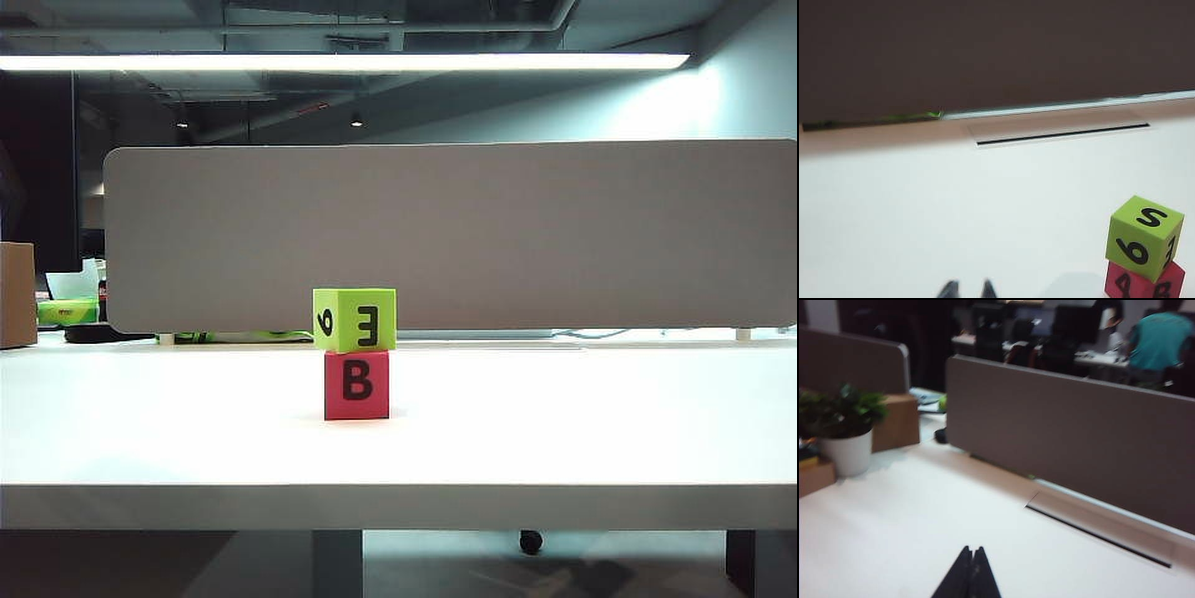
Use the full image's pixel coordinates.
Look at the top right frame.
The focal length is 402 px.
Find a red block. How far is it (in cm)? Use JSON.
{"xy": [1144, 293], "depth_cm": 36.9}
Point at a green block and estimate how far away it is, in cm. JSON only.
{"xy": [1144, 237], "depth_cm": 36.0}
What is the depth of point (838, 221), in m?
0.52
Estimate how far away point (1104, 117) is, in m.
0.89
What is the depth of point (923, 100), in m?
0.82
